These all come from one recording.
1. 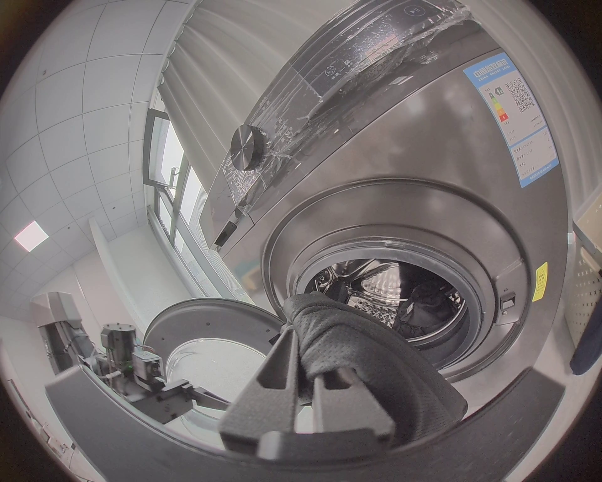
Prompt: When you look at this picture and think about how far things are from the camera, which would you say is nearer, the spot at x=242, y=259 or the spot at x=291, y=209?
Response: spot at x=291, y=209

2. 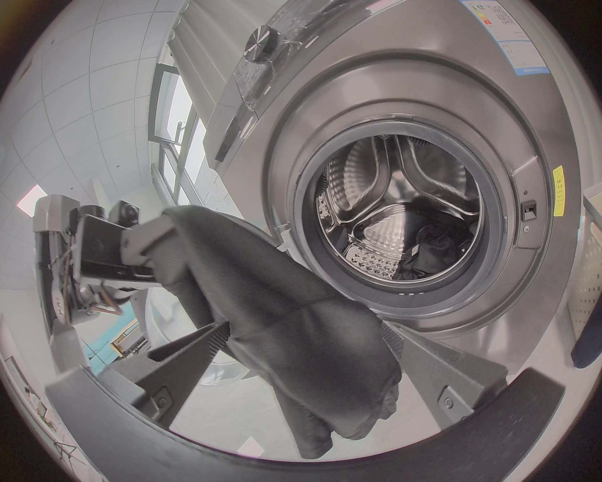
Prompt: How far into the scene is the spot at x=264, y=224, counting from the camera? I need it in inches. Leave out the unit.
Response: 13.6

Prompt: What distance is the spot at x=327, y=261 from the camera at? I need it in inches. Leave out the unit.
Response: 14.1

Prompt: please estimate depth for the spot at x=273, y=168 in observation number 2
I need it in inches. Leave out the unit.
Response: 10.5

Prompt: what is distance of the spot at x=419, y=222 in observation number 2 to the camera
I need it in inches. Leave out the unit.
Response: 16.7

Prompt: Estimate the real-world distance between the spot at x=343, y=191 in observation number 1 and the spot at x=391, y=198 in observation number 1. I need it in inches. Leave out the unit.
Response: 2.0

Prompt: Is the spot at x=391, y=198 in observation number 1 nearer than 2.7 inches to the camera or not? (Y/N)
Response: N

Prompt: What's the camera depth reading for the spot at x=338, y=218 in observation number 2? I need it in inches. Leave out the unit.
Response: 23.1

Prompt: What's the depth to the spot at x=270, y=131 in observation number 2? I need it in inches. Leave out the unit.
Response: 8.4

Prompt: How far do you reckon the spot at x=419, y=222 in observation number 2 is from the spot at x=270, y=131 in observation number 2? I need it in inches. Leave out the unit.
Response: 18.3

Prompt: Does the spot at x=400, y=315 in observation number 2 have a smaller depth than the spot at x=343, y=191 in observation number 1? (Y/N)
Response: N

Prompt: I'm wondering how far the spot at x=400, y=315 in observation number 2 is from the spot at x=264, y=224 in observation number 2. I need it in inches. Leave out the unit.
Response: 13.0

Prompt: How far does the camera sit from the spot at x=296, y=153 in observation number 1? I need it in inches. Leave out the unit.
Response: 6.4

